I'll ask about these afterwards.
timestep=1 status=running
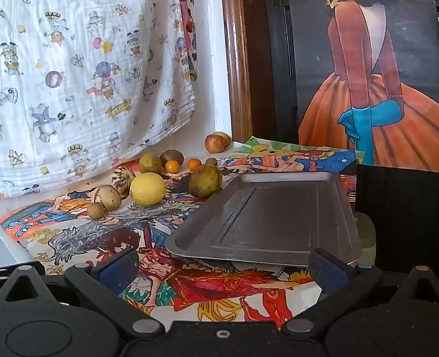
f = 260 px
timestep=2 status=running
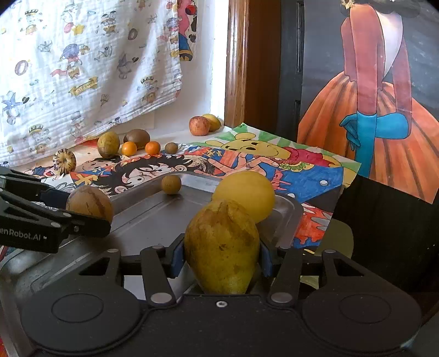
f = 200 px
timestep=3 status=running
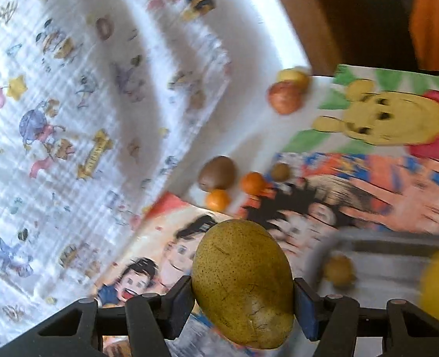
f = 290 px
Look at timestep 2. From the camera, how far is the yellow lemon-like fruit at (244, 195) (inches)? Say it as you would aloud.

Seven inches

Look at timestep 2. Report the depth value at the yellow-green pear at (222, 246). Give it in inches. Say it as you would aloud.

Four inches

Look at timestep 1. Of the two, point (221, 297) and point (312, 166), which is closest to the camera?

Point (221, 297)

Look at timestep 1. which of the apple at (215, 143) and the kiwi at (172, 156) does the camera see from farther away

The apple

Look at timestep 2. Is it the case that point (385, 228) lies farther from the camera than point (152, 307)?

Yes

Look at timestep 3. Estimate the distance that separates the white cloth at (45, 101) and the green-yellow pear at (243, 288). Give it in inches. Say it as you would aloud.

Thirteen inches

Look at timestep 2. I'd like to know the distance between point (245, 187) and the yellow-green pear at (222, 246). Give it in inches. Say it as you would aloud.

Four inches

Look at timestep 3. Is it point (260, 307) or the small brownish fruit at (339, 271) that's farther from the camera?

The small brownish fruit at (339, 271)

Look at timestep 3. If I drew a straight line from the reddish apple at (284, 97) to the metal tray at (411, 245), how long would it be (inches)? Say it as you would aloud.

Fourteen inches

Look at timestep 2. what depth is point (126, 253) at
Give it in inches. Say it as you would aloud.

Six inches

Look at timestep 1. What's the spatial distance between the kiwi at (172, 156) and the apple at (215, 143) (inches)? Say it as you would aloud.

Eight inches

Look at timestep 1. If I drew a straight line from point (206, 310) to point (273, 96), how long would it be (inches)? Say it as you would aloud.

Thirty-seven inches

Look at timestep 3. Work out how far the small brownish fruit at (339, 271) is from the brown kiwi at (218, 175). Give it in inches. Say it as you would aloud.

Nine inches

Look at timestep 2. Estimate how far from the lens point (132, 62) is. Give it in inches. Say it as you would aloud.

Sixteen inches

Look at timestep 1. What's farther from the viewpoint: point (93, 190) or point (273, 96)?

Point (273, 96)

